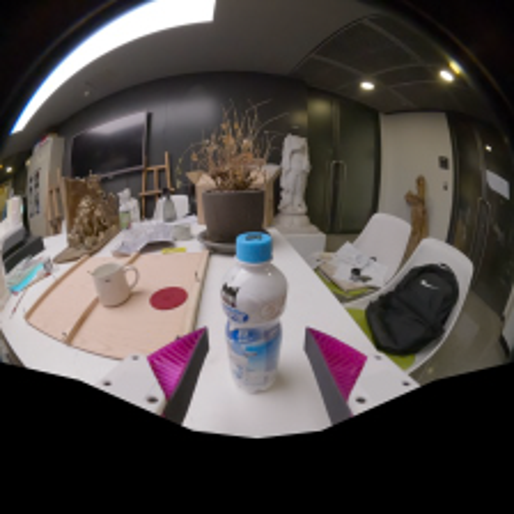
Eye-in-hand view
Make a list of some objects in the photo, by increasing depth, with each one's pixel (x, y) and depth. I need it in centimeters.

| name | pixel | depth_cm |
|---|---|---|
| plastic bottle | [253, 294] | 16.0 |
| white mug | [111, 287] | 34.9 |
| red round coaster | [170, 297] | 42.2 |
| dark plant pot | [228, 214] | 62.6 |
| plastic bottle | [168, 209] | 108.5 |
| white chair | [384, 237] | 112.8 |
| white chair | [180, 203] | 191.9 |
| white statue | [294, 148] | 211.3 |
| brown sculpture | [418, 214] | 226.7 |
| wooden easel | [157, 191] | 234.9 |

